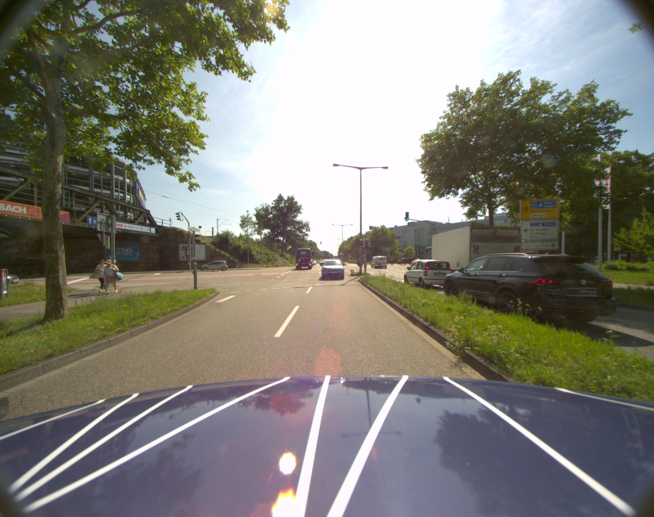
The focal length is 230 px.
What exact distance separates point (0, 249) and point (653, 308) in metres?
50.5

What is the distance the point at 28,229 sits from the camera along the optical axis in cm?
2593

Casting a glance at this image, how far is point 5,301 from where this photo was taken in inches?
325

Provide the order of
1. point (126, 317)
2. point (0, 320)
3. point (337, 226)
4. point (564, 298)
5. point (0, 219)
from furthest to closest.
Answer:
point (337, 226) > point (0, 219) > point (0, 320) > point (126, 317) > point (564, 298)

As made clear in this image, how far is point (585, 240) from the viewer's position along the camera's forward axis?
39.3m

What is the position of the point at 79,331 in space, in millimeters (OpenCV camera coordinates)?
(-5155, 1466, 4762)

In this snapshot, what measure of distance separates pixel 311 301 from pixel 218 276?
59.5ft

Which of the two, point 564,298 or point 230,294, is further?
point 230,294

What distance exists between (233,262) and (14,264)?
23618mm

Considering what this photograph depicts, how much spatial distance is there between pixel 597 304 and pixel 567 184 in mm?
12725

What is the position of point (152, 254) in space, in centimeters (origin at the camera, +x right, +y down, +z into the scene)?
(-2541, -98, 3322)

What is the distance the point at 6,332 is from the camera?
5090 mm

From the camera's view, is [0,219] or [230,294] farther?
[0,219]

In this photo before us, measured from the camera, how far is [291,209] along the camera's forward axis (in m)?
67.4

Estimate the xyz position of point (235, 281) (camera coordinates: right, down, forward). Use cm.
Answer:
(-753, 163, 1868)

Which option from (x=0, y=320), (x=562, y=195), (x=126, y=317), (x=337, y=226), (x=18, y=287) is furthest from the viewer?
(x=337, y=226)

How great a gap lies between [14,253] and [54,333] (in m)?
36.8

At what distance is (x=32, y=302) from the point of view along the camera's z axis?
8.61 meters

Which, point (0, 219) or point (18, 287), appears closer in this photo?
point (18, 287)

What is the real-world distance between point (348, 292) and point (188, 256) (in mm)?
33053

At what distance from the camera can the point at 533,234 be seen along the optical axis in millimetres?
13154

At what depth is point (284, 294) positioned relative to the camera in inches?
446

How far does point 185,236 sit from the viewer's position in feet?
116
